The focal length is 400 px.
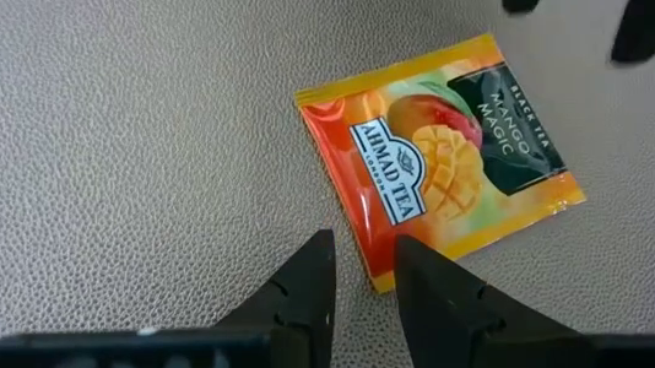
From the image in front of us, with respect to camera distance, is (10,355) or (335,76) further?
(335,76)

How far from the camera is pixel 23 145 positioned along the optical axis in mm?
112

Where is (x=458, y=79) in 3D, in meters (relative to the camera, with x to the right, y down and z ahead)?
(0.046, -0.037, 0.139)

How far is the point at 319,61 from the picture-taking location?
0.135 m

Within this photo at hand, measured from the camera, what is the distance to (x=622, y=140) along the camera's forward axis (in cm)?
14.8

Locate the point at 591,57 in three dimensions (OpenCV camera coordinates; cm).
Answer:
(10.7, -5.1, 15.7)

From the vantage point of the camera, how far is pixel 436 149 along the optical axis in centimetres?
12.9

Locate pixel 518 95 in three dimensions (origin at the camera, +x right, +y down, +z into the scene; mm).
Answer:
(69, -32, 142)

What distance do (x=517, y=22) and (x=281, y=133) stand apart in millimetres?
106

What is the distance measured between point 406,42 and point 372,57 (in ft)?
0.050

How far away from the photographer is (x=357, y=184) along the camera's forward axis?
122 mm

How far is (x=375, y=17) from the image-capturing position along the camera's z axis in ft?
0.472

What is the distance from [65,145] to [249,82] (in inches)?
2.22

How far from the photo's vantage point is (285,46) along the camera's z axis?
0.135m

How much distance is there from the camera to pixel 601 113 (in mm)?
150

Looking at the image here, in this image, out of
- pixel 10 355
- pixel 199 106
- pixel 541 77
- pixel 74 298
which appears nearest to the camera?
pixel 10 355

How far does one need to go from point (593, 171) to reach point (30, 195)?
0.181 m

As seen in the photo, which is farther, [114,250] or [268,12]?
[268,12]

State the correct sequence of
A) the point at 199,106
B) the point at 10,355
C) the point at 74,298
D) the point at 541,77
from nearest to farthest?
the point at 10,355
the point at 74,298
the point at 199,106
the point at 541,77

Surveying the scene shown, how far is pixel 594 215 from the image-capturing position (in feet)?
0.447

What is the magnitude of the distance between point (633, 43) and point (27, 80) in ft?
0.562

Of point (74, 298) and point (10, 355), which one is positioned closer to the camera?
point (10, 355)

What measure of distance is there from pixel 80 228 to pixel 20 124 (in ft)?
0.118
